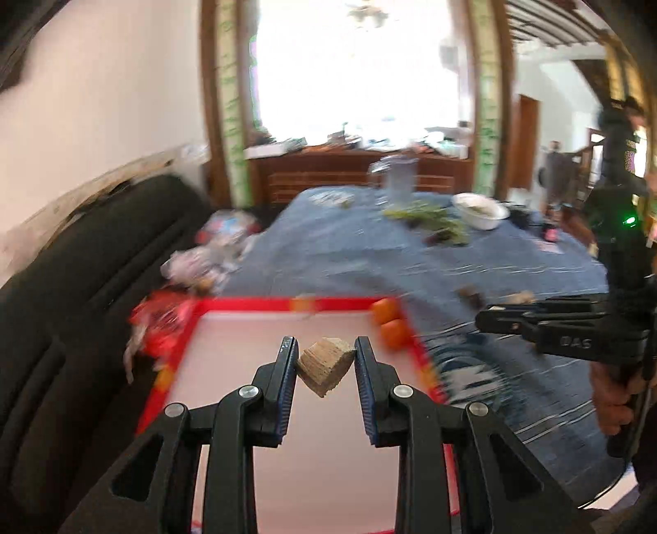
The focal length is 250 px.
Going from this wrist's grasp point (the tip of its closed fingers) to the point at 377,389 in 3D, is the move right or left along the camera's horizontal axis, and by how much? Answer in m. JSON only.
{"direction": "right", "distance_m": 0.018}

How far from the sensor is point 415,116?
1.176 meters

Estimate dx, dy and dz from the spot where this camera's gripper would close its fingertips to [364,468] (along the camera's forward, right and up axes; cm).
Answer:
(3.0, 3.1, -11.8)

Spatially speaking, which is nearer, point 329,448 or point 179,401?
point 329,448

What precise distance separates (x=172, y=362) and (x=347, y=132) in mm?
1336

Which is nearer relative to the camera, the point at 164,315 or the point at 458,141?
the point at 164,315

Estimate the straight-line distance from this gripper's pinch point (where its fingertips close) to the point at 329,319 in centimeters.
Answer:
18.7

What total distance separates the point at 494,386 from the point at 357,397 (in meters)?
0.157

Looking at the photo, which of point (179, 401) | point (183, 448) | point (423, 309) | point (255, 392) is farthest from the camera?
point (423, 309)

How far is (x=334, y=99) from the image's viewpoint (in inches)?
46.55

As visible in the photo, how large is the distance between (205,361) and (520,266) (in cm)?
57.0

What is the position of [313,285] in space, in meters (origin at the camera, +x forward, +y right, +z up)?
(0.389, -0.018, -0.011)

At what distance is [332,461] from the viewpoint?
16.7 centimetres

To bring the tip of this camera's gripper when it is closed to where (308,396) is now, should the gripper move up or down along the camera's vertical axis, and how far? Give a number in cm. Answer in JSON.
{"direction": "down", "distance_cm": 7.8}

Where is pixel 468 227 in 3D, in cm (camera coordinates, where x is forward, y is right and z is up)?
(54.9, 35.4, 12.5)

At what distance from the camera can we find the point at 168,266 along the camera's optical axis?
836 millimetres

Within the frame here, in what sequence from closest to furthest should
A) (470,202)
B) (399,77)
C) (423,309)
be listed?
(423,309) → (470,202) → (399,77)

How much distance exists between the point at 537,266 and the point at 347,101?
4.213ft

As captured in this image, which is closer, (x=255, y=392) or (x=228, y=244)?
(x=255, y=392)

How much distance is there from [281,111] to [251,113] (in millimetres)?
186

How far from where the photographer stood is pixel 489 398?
20.7 cm

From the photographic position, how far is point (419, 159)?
3.641 ft

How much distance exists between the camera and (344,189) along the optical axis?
781mm

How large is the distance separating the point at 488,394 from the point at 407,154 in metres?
1.191

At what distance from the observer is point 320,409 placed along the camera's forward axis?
0.695 ft

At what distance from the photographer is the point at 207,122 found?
3.750ft

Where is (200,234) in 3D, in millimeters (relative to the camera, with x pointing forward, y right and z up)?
(1015, -554, 195)
